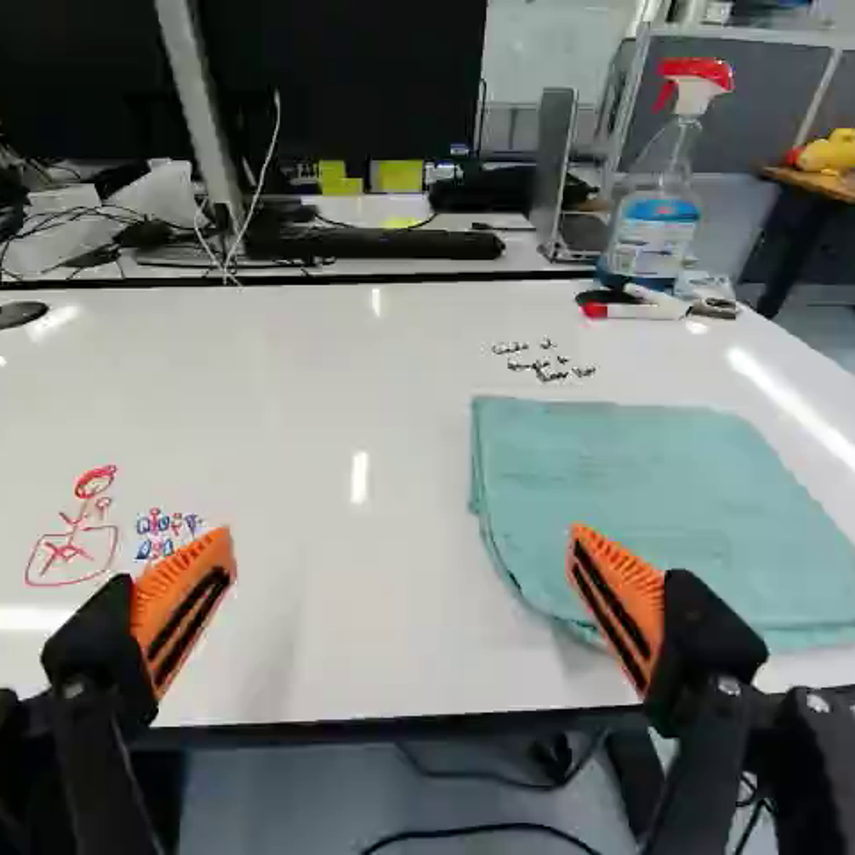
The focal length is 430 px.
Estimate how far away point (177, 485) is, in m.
0.33
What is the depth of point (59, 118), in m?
0.53
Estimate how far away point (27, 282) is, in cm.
65.9
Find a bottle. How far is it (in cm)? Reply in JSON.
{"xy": [654, 221], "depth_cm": 56.7}
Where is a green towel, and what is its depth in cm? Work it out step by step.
Pixel: (686, 485)
Edges: (479, 516), (842, 535)
Span in the image = √((842 - 479)² + (535 - 516)²) = 363 px
Real span ≈ 25.0 cm
Distance = focal length × real span / span in the image = 430 × 25.0 / 363 = 29.6 cm
